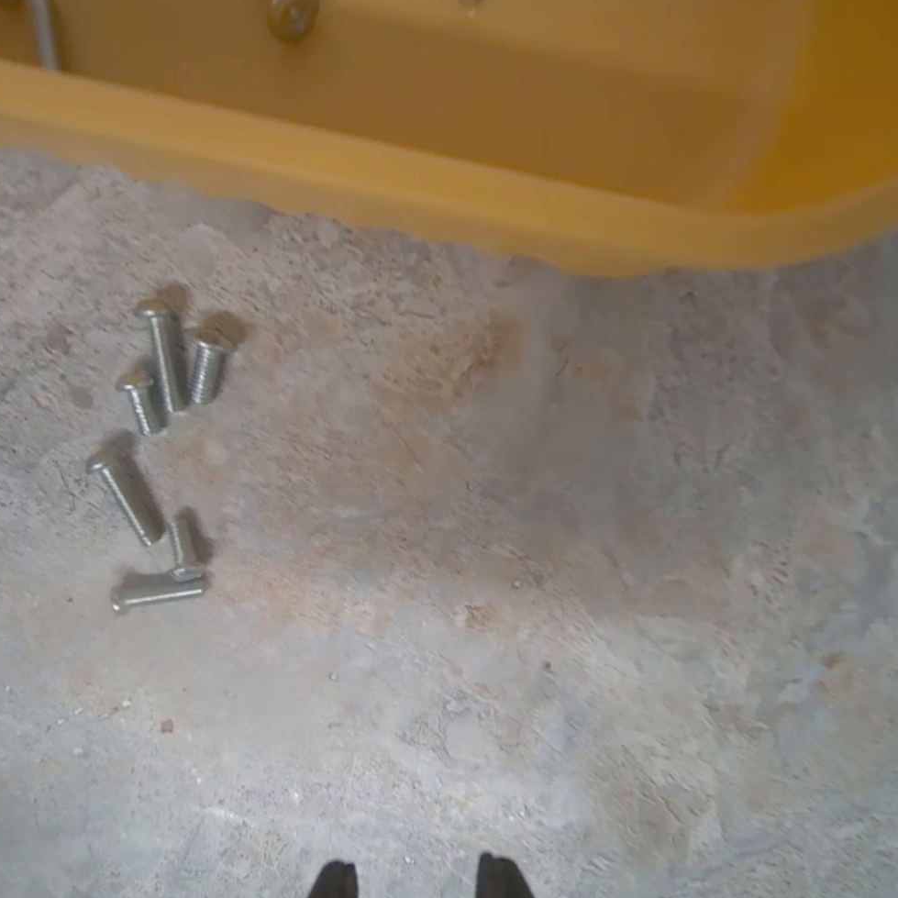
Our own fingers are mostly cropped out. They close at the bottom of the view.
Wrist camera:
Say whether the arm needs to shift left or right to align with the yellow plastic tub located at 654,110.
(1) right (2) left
(1)

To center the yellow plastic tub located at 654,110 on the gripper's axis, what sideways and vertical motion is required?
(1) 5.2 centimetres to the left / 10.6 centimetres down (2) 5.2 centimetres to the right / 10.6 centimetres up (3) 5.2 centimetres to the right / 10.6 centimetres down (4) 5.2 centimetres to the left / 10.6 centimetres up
(2)

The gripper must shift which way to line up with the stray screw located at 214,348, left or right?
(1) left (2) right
(1)

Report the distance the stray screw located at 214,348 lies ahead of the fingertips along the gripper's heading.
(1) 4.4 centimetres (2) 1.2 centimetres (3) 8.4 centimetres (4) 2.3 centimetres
(3)

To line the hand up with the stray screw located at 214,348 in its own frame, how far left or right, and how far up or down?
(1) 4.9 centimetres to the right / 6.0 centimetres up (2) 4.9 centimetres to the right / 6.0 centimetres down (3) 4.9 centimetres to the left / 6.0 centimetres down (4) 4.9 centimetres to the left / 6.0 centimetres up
(4)

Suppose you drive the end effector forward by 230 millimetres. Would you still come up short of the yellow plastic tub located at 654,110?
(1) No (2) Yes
(1)

